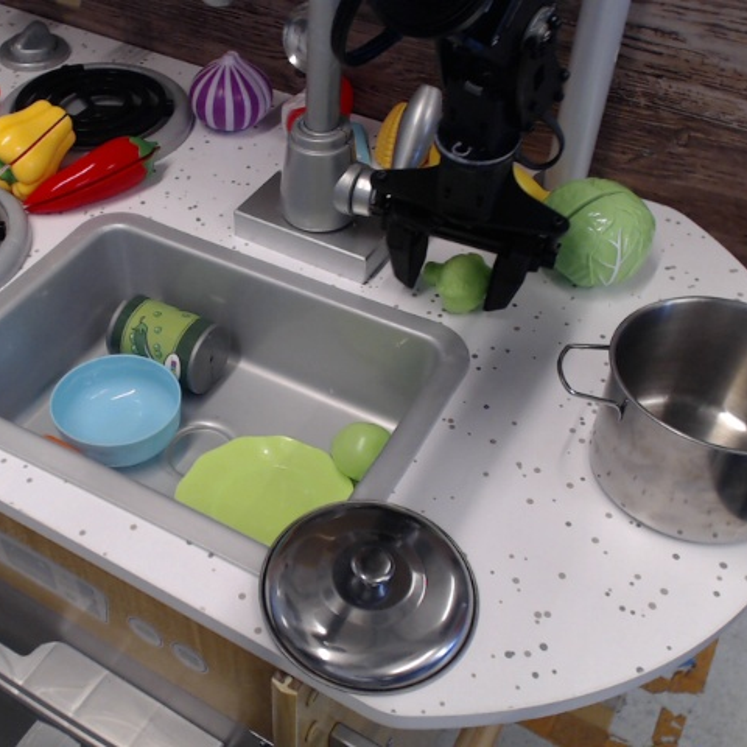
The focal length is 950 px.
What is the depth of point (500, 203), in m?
0.477
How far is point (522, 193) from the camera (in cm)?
48.0
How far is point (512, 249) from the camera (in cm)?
47.9
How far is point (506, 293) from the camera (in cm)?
50.3
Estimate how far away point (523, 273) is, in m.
0.485
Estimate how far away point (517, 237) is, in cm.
47.9
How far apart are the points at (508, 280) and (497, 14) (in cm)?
16.7
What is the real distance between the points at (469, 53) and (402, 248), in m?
0.111
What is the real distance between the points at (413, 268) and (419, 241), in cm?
1.6
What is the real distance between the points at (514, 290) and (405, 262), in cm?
6.0
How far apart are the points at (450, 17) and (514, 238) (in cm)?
18.6
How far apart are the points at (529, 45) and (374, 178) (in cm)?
12.9
